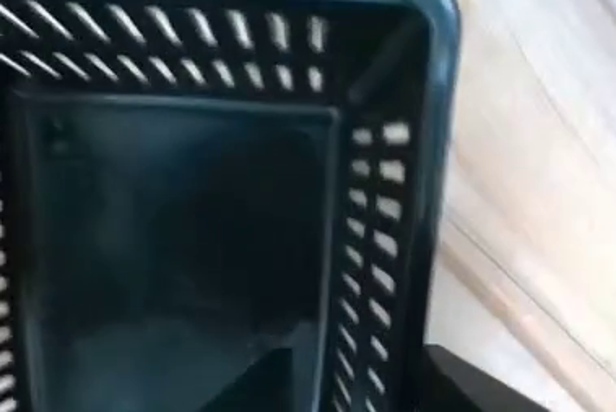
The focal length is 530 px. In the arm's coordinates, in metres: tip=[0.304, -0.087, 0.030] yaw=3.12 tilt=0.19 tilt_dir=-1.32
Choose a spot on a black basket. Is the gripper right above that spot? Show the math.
Black basket: at (109, 201)
Where the gripper would land: (348, 353)
Error right in the picture ≈ -0.066 m
Error up in the picture ≈ 0.033 m
Picture right, in the arm's axes = (cos(yaw), sin(yaw)) = (cos(3.12), sin(3.12)) = (-1.000, 0.022)
Picture up, in the arm's axes = (-sin(yaw), cos(yaw)) = (-0.022, -1.000)
Move = error right * picture right + error up * picture up = -0.066 * (-1.000, 0.022) + 0.033 * (-0.022, -1.000) = (0.065, -0.034) m
Target = tip + move = (0.304, -0.087) + (0.065, -0.034) = (0.369, -0.121) m
Length of the move = sqrt(0.065^2 + (-0.034)^2) = 0.073 m
Lined up (within 0.02 m)? 0.073 >= 0.02, so no
